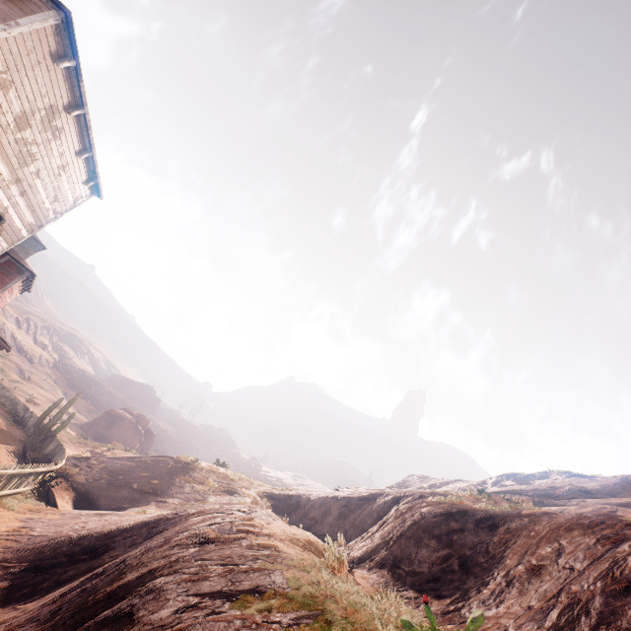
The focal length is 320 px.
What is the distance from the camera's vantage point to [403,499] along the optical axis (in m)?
13.1

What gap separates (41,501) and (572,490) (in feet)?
95.5

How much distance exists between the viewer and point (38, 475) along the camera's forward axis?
11.9 m

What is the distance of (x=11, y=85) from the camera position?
888 centimetres

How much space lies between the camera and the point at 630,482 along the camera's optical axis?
21.4m

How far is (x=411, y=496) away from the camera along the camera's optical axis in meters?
12.7

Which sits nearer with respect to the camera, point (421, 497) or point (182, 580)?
point (182, 580)

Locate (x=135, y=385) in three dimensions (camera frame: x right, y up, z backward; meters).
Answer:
(-40.03, -15.46, -70.19)

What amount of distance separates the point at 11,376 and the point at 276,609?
55.3 meters

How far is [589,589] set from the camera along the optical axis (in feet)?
13.5

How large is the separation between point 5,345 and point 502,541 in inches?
874

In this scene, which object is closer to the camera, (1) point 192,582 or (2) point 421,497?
(1) point 192,582

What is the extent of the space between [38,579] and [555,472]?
1555 inches

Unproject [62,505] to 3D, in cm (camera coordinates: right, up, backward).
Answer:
(-1009, -757, -1259)

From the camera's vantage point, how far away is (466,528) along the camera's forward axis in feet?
25.4

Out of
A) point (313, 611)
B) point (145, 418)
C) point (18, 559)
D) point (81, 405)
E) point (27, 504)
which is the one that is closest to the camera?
point (313, 611)

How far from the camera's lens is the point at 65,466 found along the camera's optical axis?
52.5 feet

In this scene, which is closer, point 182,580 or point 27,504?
point 182,580

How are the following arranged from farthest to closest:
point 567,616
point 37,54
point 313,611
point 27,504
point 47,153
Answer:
point 47,153, point 27,504, point 37,54, point 567,616, point 313,611

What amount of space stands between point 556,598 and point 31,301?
316 feet

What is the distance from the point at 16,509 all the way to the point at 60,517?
1.54m

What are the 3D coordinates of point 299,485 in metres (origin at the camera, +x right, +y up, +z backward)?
(-3.53, -36.89, -68.44)

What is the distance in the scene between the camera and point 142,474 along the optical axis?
17188 mm
